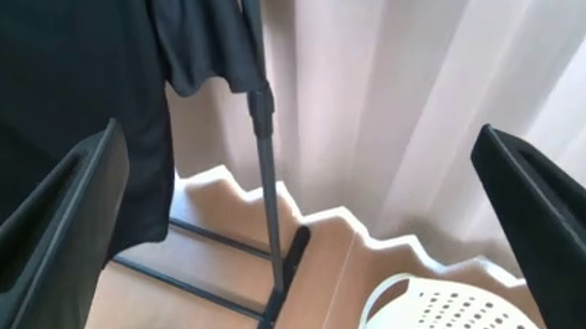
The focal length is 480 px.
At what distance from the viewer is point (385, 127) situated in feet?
3.064

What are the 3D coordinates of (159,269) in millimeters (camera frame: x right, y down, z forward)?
(-369, 291, 1285)

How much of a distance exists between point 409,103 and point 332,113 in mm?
163

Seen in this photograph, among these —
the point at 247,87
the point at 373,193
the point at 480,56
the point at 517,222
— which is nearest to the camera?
the point at 517,222

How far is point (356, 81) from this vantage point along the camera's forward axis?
87.6 centimetres

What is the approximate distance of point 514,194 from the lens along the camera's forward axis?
0.636ft

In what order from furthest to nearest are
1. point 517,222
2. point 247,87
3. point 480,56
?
point 480,56 → point 247,87 → point 517,222

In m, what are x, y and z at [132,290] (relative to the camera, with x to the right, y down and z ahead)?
(-0.432, 0.340, 1.251)

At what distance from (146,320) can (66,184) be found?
1173mm

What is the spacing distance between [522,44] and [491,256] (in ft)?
2.242

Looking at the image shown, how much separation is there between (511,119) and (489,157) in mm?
649

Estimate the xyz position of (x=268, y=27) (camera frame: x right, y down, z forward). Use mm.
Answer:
(-44, -239, 823)

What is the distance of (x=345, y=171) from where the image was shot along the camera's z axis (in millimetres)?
1129

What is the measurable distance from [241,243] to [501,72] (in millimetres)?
823

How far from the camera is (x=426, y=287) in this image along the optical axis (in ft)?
3.206

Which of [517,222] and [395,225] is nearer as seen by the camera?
[517,222]

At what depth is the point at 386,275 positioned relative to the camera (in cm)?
128.5

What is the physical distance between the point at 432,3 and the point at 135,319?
1028 millimetres

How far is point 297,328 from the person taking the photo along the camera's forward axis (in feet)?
3.964

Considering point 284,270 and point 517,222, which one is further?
point 284,270

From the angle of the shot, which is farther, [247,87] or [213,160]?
[213,160]

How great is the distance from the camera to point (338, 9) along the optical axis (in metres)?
0.740

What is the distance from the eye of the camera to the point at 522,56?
0.699 meters
